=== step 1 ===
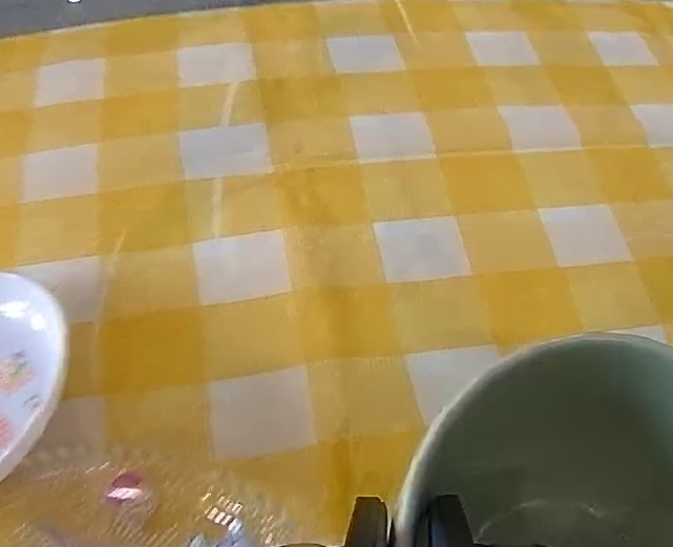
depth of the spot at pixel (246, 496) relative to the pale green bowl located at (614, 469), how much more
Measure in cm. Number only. 4.9
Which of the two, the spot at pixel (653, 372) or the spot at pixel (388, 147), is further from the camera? spot at pixel (388, 147)
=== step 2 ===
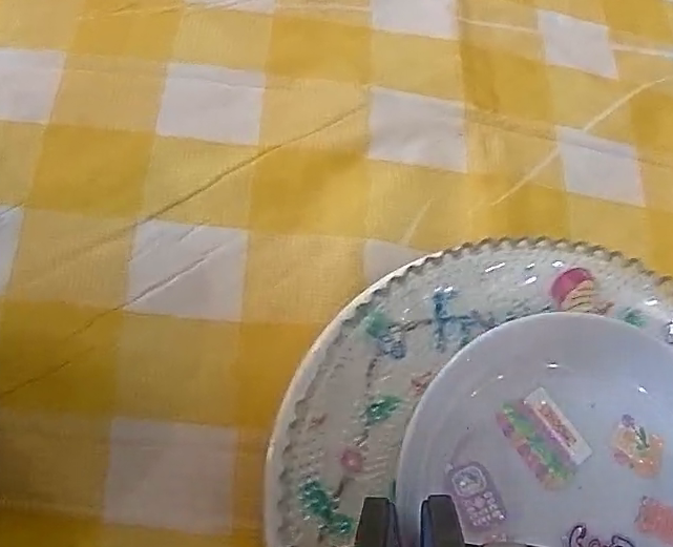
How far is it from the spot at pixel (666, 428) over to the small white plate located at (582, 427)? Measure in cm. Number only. 2.4
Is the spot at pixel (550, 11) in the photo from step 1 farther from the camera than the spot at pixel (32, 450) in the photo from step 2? Yes
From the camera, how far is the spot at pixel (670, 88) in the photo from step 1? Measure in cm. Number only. 35.4
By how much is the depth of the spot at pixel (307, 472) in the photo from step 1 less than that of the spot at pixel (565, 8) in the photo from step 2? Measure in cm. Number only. 5.6
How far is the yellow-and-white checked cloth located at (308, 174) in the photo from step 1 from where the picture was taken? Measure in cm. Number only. 30.4
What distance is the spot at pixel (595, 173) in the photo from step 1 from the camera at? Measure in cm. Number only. 31.5
